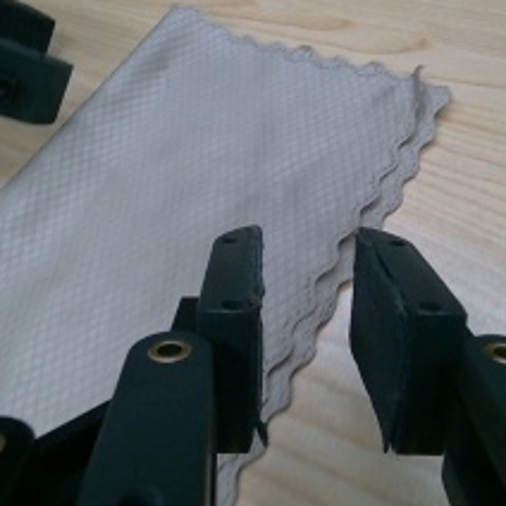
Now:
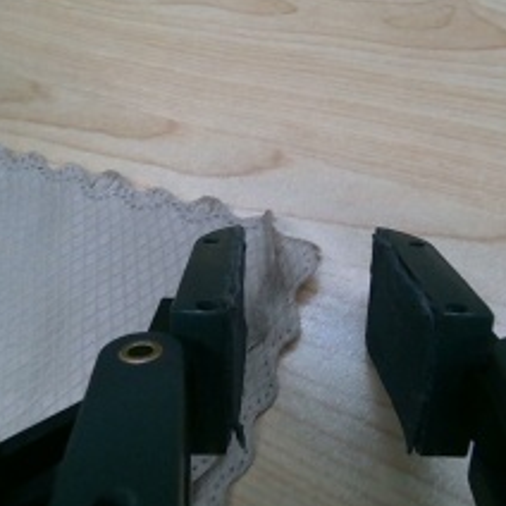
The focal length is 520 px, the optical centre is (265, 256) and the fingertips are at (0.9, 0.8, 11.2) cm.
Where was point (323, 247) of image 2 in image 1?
[453, 95]
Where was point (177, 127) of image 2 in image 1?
[350, 24]
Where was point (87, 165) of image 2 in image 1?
[287, 42]
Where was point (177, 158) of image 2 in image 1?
[350, 42]
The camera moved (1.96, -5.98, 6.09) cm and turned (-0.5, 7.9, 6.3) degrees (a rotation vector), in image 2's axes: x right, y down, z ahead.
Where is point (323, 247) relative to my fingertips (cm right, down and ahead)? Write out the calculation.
In image 1: (453, 95)
Lens distortion: small
Corrected for the turn = (453, 95) rotated by (0.5, -7.9, -6.3) degrees = (358, 81)
Disparity in y = 81 − 247 = -166 px
Pixels from centre = 81 − 256 = -175 px
Depth = (focal length × move down − pixels from centre × move ahead) ÷ disparity = (520 × (-5.98) − (-175) × 6.09) ÷ (-166) = (-3109.6 − (-1065.75)) ÷ (-166) = -2043.85 ÷ (-166) = 12.3 cm
Right of the camera = (x − centre x) × depth ÷ focal length = (323 − 265) × 12.3 ÷ 520 = 1.4 cm
Down from the camera = (y − centre y) × depth ÷ focal length = (247 − 256) × 12.3 ÷ 520 = -0.2 cm
Offset = (right, down, depth) − fingertips = (1.4, -0.2, 12.3) − (0.9, 0.8, 11.2) = (0.5, -1.0, 1.1) cm
Between the fingers? maybe
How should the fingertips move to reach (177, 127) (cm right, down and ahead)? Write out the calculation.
In image 1: (350, 24)
Lens distortion: small
Corrected for the turn = (350, 24) rotated by (0.5, -7.9, -6.3) degrees = (252, 17)
Disparity in y = 17 − 127 = -110 px
Pixels from centre = 17 − 256 = -239 px
Depth = (focal length × move down − pixels from centre × move ahead) ÷ disparity = (520 × (-5.98) − (-239) × 6.09) ÷ (-110) = (-3109.6 − (-1455.51)) ÷ (-110) = -1654.09 ÷ (-110) = 15.0 cm
Right of the camera = (x − centre x) × depth ÷ focal length = (177 − 265) × 15.0 ÷ 520 = -2.5 cm
Down from the camera = (y − centre y) × depth ÷ focal length = (127 − 256) × 15.0 ÷ 520 = -3.7 cm
Offset = (right, down, depth) − fingertips = (-2.5, -3.7, 15.0) − (0.9, 0.8, 11.2) = (-3.4, -4.5, 3.8) cm
Between the fingers? no
